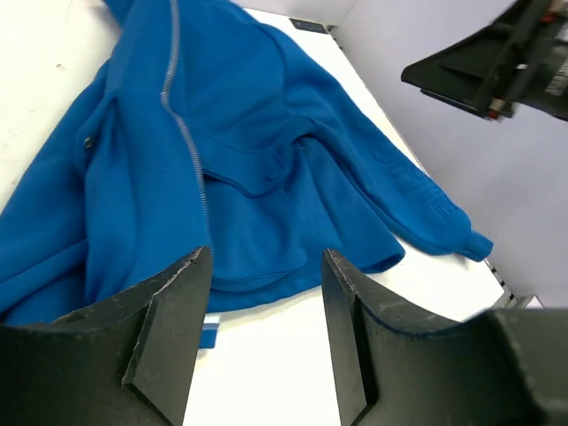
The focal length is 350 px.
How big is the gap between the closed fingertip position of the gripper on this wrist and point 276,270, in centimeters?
21.1

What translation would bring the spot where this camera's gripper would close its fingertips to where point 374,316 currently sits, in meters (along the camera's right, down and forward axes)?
(0.027, 0.005, -0.074)

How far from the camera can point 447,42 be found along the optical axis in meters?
0.69

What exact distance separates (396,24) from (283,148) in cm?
50.6

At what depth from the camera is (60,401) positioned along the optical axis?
5.5 cm

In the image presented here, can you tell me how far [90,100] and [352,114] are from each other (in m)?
0.41

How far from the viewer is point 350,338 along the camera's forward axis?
3.35 inches

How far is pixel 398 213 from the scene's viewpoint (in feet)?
1.83

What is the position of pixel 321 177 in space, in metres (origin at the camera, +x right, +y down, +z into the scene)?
(0.060, -0.053, 0.469)

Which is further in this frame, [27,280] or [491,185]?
[491,185]

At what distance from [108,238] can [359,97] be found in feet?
2.04

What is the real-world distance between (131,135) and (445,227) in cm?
49.9

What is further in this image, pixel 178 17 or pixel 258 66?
pixel 258 66

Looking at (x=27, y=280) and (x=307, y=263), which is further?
(x=307, y=263)

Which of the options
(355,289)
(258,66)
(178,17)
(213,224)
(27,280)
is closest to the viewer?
(355,289)

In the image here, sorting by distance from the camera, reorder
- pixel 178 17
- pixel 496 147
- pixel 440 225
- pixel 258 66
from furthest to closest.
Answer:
pixel 496 147, pixel 440 225, pixel 258 66, pixel 178 17

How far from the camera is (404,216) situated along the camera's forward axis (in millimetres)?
562

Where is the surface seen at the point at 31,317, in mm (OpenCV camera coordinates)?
(-178, 73, 249)

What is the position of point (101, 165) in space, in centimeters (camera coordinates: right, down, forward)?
(-14.4, -4.2, 28.3)

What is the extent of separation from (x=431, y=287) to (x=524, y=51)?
37.3 centimetres

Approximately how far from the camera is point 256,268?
34.5cm

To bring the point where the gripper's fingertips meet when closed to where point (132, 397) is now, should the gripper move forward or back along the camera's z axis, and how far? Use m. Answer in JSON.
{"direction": "back", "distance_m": 0.076}

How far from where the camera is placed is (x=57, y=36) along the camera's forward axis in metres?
0.42

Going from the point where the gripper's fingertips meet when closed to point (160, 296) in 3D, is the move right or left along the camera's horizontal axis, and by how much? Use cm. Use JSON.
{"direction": "left", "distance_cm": 2.5}

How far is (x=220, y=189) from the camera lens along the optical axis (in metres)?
0.38

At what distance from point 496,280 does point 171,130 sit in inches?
25.69

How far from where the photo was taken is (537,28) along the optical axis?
266 mm
